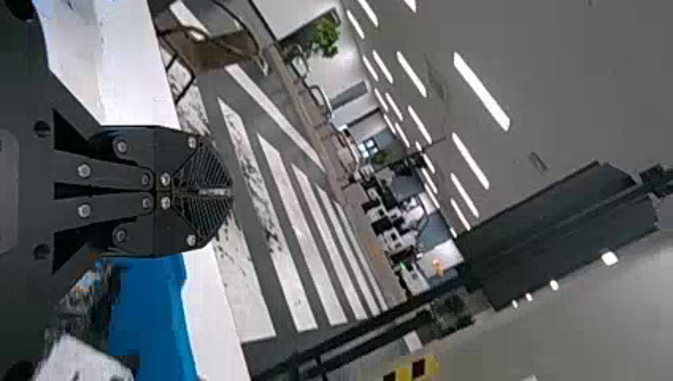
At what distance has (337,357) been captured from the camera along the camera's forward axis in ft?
7.094

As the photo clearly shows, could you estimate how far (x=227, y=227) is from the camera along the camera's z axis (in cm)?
222.3

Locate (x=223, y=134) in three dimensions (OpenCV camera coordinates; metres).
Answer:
(-1.017, -0.469, 2.943)

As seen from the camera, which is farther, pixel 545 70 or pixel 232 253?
pixel 545 70

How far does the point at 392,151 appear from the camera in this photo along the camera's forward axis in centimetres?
839.6

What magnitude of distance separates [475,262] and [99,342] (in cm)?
138.7

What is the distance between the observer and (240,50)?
2.032 m

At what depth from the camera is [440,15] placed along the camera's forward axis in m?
4.474

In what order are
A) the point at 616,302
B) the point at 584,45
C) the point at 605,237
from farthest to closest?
the point at 584,45 > the point at 616,302 > the point at 605,237

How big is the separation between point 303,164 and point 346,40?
3613 millimetres

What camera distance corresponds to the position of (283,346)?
2.121 metres

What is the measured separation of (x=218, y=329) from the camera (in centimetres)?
42.7

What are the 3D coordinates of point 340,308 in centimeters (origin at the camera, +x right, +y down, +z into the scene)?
(-1.5, 123.5, 354.6)

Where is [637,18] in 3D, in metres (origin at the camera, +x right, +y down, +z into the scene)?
(1.724, -0.998, 2.004)

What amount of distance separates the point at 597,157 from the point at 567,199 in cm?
206.7

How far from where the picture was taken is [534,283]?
4.580ft

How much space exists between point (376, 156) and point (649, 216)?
23.492 ft

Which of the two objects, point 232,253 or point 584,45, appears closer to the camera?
point 232,253

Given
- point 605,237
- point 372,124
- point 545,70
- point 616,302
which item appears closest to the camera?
point 605,237

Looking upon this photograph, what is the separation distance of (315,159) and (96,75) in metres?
6.451

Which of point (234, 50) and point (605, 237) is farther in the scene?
point (234, 50)

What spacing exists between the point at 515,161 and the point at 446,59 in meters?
1.757

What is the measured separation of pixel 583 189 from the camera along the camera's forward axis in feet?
4.623
